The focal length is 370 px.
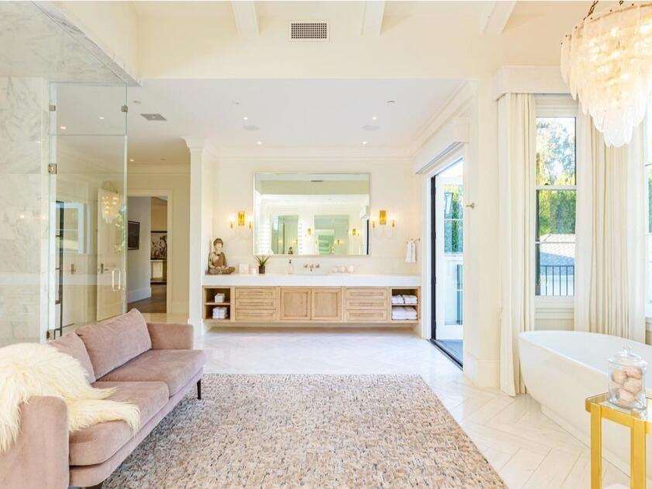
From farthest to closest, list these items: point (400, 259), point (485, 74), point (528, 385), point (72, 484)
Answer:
point (400, 259) → point (485, 74) → point (528, 385) → point (72, 484)

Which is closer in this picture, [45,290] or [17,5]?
[17,5]

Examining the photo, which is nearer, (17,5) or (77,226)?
(17,5)

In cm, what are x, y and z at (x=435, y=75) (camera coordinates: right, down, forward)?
(106, -164, 356)

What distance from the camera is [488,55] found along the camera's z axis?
3.54 meters

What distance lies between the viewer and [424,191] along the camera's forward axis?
5.38 m

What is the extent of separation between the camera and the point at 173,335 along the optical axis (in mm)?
3148

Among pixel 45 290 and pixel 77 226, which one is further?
pixel 77 226

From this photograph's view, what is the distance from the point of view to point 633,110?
6.76 ft

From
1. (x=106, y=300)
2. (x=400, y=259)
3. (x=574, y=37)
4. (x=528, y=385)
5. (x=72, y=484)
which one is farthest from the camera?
(x=400, y=259)

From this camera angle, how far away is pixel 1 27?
2711mm

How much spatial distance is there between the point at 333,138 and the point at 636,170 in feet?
11.5

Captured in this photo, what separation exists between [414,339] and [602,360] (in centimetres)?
252

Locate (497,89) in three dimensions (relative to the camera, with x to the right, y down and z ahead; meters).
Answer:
(1.60, -1.46, 3.45)

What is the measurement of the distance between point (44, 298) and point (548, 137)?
489cm

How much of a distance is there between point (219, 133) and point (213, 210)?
133cm

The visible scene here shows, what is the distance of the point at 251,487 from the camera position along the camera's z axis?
194cm

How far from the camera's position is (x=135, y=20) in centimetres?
353

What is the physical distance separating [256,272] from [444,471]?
433 cm

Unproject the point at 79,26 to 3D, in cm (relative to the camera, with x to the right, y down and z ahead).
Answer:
(-189, -167, 277)

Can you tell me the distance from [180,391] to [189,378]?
0.53 ft

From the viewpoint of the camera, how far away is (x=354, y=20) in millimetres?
3519

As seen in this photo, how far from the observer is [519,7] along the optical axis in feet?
11.3
